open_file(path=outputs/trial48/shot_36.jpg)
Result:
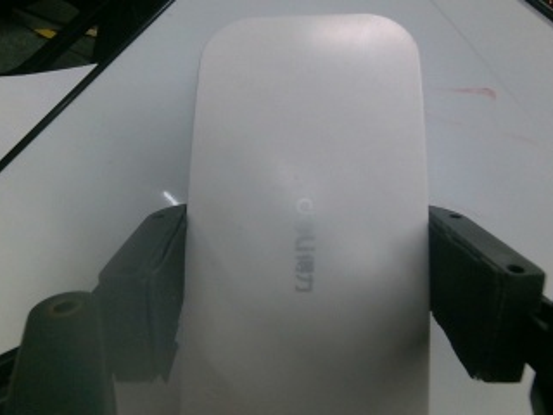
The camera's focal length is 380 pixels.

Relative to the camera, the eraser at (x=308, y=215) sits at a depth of 8.9 centimetres.
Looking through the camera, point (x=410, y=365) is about 8.7 centimetres away.
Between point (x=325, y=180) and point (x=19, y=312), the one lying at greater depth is point (x=19, y=312).
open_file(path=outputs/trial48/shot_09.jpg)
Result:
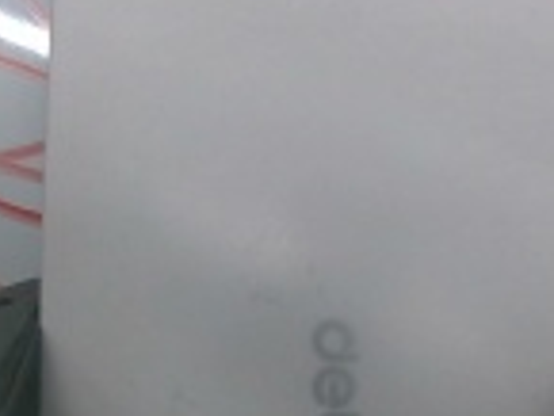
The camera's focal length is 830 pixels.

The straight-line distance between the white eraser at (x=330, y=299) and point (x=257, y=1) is 3.2 centimetres.
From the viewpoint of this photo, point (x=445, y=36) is 9.0 centimetres away.
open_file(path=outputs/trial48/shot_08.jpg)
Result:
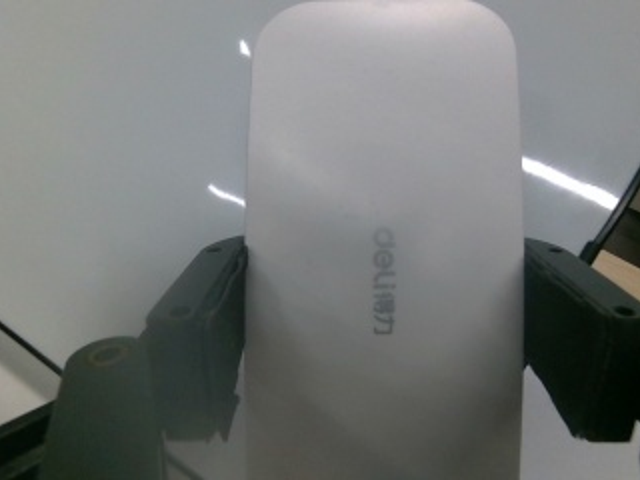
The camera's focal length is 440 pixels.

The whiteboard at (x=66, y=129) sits 19.1 centimetres from the camera.
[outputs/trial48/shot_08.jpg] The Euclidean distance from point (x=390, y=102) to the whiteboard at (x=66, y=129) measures 16.0 centimetres.
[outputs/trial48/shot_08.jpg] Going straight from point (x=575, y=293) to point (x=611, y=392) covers 1.7 centimetres.
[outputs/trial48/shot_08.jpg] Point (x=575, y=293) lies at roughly 7.4 centimetres from the camera.
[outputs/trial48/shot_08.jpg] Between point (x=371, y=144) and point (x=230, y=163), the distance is 9.3 centimetres.
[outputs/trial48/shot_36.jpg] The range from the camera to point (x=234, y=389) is 8.7 centimetres.
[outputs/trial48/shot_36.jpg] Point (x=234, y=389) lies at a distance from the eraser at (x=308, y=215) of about 4.4 centimetres.
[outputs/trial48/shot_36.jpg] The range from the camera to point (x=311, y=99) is 9.5 centimetres.
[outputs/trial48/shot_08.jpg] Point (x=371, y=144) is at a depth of 9.1 centimetres.
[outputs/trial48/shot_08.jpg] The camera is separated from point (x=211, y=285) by 8.0 centimetres.
